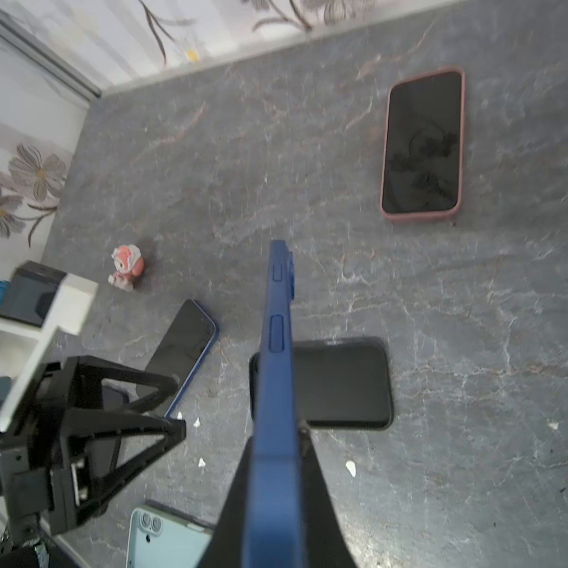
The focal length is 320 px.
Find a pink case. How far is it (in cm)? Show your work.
Pixel: (421, 142)
Edges: (420, 218), (425, 75)
Span in the image = √((425 − 420)² + (218 − 75)²) = 143 px
Real span ≈ 15.0 cm
Distance from the camera = focal length × real span / span in the image = 320 × 15.0 / 143 = 33.6 cm
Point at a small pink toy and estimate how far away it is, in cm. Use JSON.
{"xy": [128, 268], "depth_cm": 46.8}
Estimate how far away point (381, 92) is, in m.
0.375
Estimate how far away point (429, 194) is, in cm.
31.4
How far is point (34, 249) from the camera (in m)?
0.688
